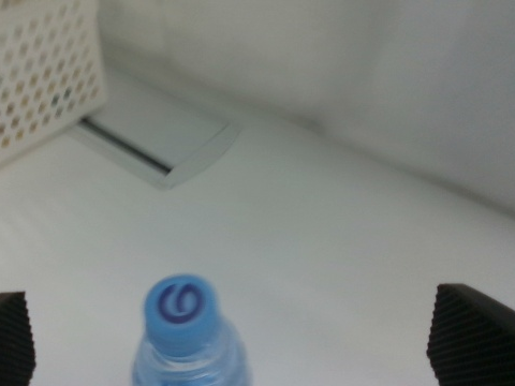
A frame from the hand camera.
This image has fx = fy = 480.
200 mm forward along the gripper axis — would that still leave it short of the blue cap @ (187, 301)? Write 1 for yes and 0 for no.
0
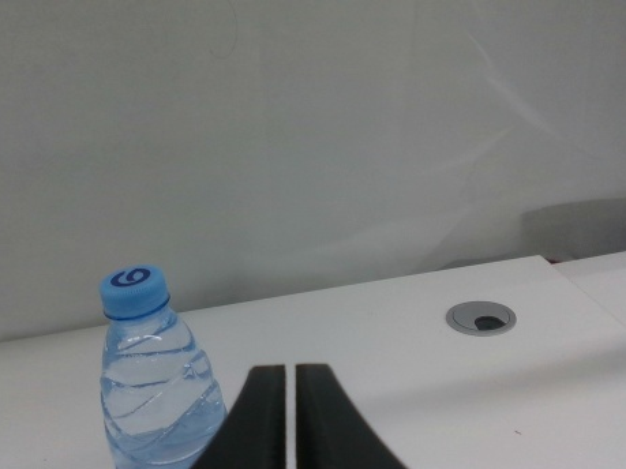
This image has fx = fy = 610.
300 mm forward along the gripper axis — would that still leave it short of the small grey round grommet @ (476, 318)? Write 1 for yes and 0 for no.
1
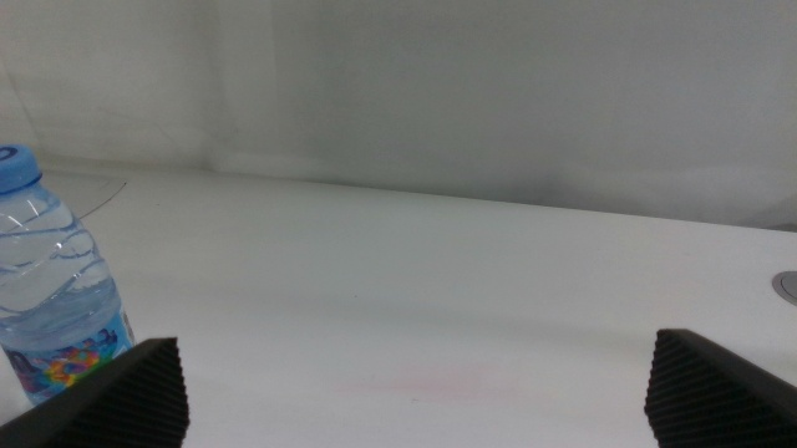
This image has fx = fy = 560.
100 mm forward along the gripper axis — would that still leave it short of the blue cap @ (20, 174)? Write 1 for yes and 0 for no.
1
